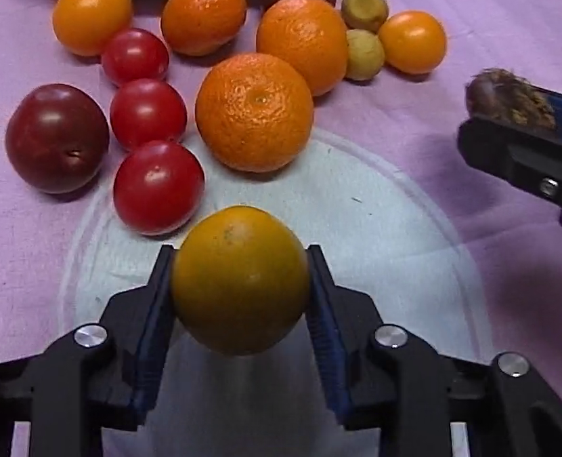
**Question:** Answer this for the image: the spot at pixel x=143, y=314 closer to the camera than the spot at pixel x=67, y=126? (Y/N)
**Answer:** Y

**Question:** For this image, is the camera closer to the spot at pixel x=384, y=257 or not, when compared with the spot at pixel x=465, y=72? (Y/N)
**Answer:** Y

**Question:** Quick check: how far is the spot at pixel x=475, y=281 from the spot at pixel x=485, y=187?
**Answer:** 4.9 cm

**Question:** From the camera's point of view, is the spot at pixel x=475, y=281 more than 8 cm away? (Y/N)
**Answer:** Y

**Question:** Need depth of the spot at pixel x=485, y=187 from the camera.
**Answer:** 18.3 cm

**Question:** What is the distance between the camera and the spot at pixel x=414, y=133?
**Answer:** 19.0 cm

